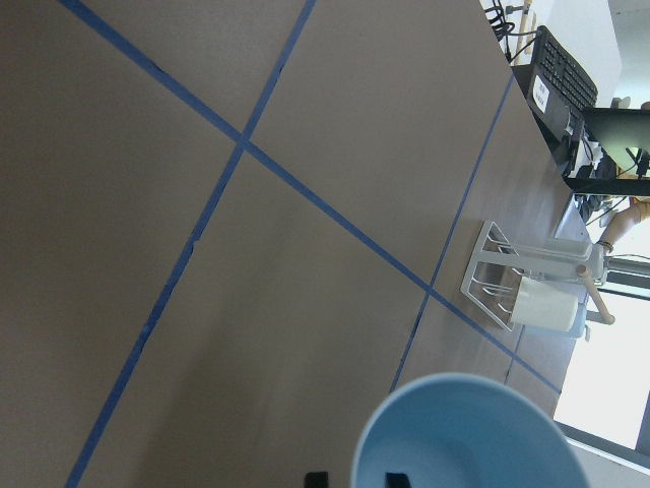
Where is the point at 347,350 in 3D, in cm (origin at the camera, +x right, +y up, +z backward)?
(2.8, -13.0, -59.5)

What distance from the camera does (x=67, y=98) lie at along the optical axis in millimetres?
330

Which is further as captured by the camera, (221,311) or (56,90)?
(221,311)

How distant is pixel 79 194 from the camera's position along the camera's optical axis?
34.5 cm

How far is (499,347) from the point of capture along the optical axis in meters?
0.932

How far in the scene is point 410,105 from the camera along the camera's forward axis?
611 millimetres

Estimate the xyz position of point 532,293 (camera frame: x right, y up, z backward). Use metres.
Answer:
(0.310, -0.070, -0.706)

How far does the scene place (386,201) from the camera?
0.605m

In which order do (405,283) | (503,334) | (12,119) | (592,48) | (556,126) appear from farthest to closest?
(592,48) → (556,126) → (503,334) → (405,283) → (12,119)

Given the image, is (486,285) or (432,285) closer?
(432,285)

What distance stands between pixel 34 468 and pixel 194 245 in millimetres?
207

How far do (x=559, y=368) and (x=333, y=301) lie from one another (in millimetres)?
929

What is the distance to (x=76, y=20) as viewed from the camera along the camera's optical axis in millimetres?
327

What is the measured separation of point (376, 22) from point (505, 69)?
0.335 m

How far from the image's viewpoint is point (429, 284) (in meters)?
0.708

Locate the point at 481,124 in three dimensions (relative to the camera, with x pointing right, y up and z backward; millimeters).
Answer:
(248, 194, -749)

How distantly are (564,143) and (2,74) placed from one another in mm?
1176

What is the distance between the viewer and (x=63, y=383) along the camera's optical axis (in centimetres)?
35.7

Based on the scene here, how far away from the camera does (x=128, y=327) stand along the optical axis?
386 millimetres

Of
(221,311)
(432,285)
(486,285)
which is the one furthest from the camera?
(486,285)

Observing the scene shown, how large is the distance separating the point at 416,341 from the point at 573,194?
0.648 m

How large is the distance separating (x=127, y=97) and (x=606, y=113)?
3.196 ft

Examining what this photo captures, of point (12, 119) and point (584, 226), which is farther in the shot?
point (584, 226)
